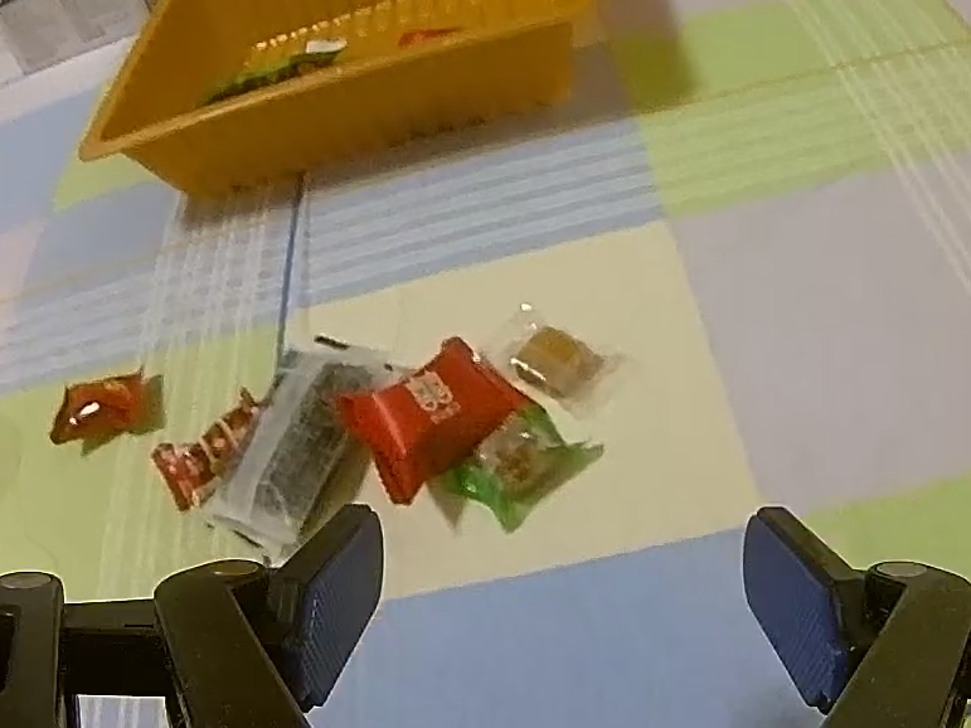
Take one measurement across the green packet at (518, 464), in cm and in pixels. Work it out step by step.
Actual size ≈ 2.8 cm
Opposite edges: (491, 433), (545, 494)
Size in the image = √((545 − 491)² + (494 − 433)²) = 81 px
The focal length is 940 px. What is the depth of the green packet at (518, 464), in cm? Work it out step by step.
Distance = focal length × actual size ÷ size in the image = 940 × 2.8 ÷ 81 = 32.5 cm
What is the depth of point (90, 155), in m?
0.43
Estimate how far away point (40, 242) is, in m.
0.50
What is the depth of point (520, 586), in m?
0.29
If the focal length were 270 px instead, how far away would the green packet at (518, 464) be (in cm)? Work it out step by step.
Distance = focal length × actual size ÷ size in the image = 270 × 2.8 ÷ 81 = 9.3 cm
